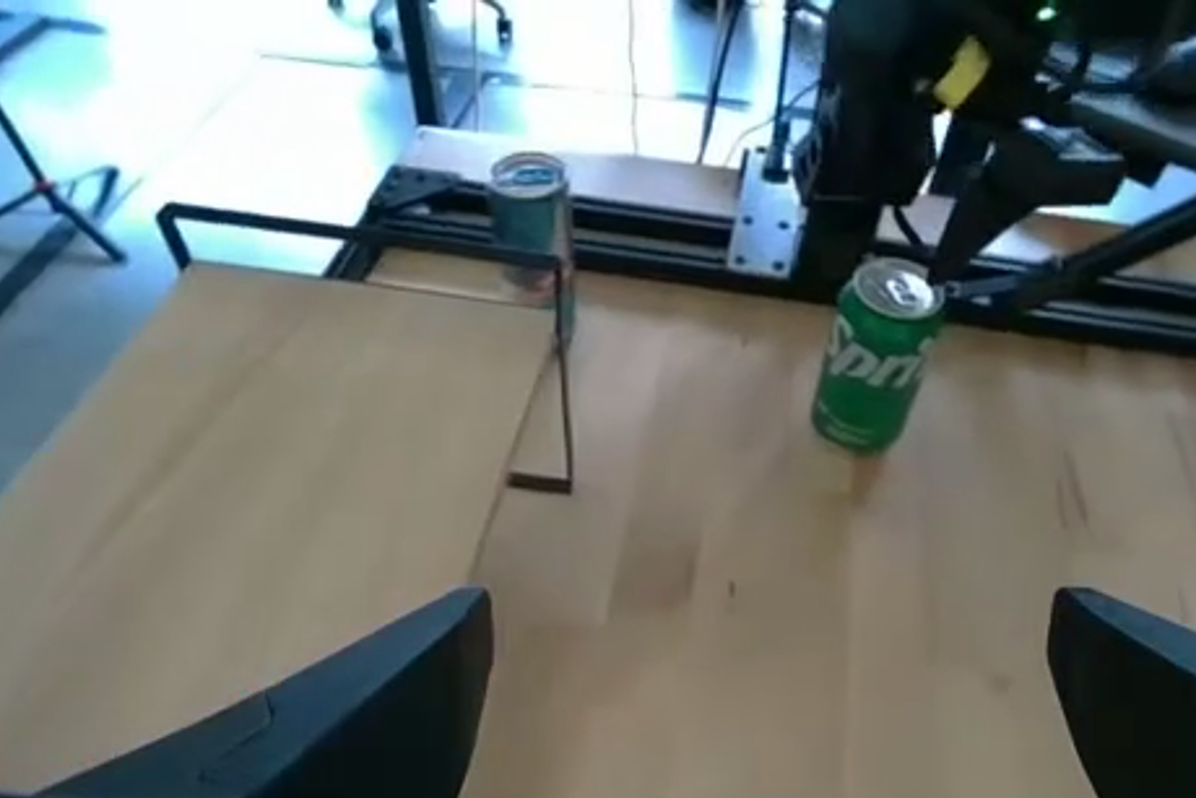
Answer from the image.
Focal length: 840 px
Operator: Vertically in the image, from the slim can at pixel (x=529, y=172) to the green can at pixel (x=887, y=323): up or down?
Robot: down
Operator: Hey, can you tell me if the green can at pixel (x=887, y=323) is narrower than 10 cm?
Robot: yes
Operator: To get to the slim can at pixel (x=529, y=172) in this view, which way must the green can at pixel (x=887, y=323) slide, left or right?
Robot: left
